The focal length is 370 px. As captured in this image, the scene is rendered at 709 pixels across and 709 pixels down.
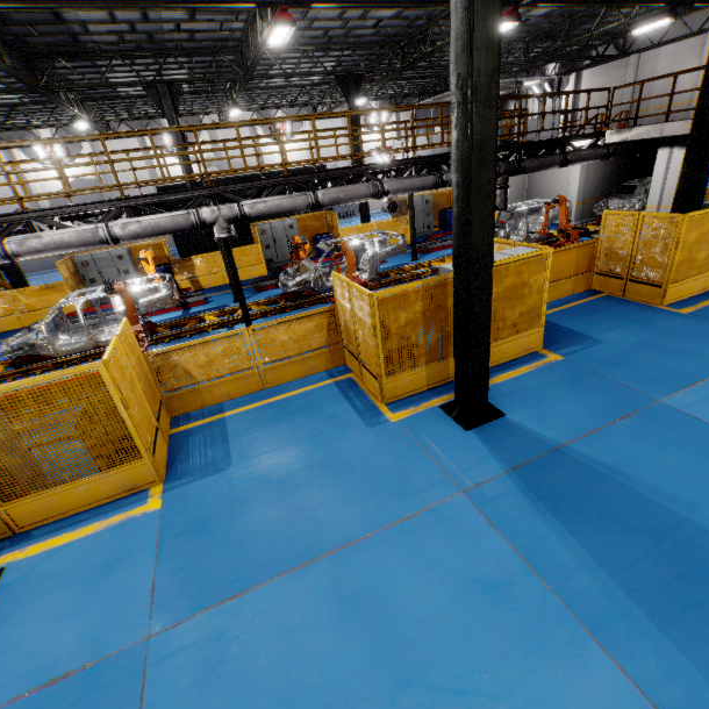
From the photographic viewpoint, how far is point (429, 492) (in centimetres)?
519

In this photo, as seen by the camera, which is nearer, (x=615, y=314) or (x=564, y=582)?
(x=564, y=582)

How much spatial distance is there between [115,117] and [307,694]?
26.8 meters

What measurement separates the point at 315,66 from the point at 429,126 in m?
13.1

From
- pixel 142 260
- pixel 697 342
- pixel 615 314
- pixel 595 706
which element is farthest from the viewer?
pixel 142 260

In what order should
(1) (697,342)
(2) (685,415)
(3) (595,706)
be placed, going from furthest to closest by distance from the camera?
(1) (697,342) > (2) (685,415) > (3) (595,706)

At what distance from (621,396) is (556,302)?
4773mm

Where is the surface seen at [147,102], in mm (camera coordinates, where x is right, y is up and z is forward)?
(-11534, 14015, 20872)

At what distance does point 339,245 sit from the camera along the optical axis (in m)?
11.5

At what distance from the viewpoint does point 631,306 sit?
31.8 feet

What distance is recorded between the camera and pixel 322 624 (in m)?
3.87

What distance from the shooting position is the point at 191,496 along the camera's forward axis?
226 inches

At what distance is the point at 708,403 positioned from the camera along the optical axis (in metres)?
6.00

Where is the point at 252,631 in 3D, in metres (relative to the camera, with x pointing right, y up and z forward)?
(-1.06, -2.89, 3.90)

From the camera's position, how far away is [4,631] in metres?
4.27

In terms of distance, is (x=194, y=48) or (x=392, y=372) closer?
(x=392, y=372)

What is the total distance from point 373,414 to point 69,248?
786cm

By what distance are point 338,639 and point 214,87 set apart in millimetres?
26652

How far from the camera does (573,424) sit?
6.00 meters

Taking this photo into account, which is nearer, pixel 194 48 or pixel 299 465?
pixel 299 465

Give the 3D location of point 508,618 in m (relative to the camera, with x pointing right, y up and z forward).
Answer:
(1.53, -2.62, 3.67)

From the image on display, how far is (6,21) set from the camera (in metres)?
11.0

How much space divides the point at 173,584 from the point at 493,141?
6.68 meters
